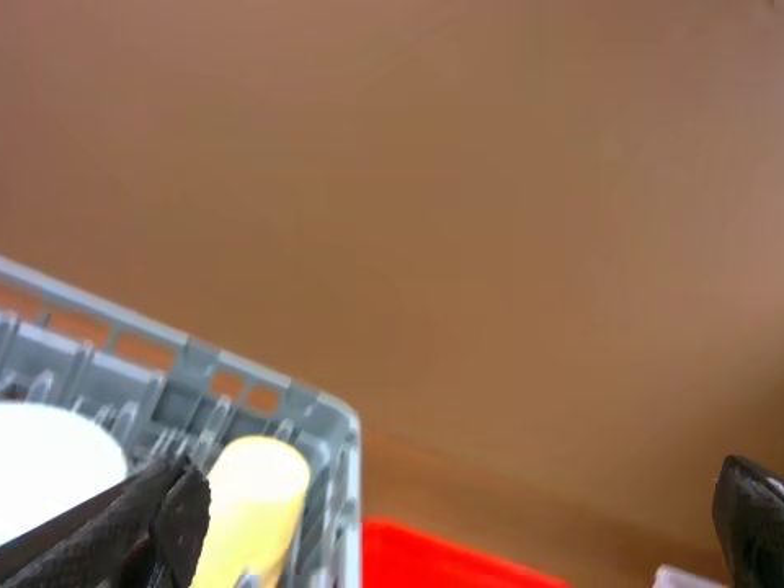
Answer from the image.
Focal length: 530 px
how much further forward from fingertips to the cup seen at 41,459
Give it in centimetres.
13.8

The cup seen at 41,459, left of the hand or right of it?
left

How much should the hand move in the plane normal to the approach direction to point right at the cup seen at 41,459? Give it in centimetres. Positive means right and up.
-22.0, -12.7

